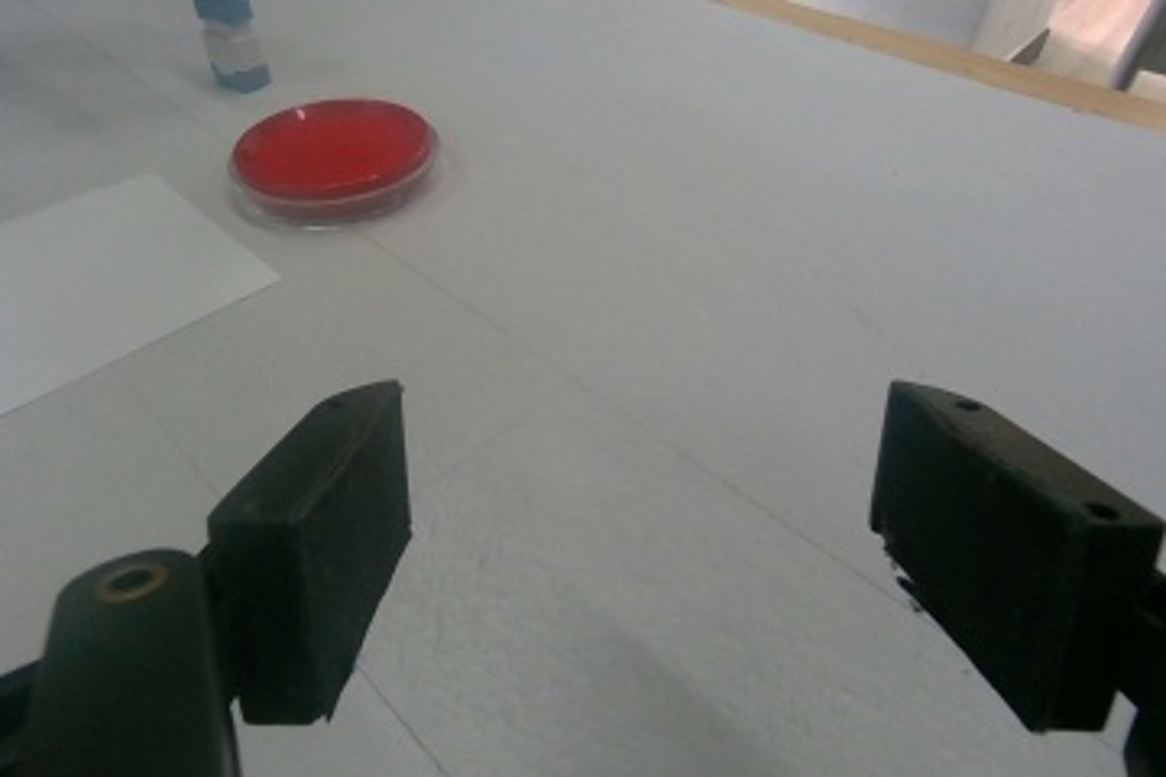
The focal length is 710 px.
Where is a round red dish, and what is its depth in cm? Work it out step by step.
Position in the image: (335, 157)
Edge pixels: (231, 161), (429, 161)
Apparent size = 429 - 231 = 198 px
Real size ~ 7.4 cm
Distance from the camera = focal length * real size / apparent size = 710 * 7.4 / 198 = 26.5 cm
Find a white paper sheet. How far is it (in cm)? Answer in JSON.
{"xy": [27, 299], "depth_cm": 22.7}
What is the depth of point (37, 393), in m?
0.20
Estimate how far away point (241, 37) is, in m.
0.33
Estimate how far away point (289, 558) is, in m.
0.07
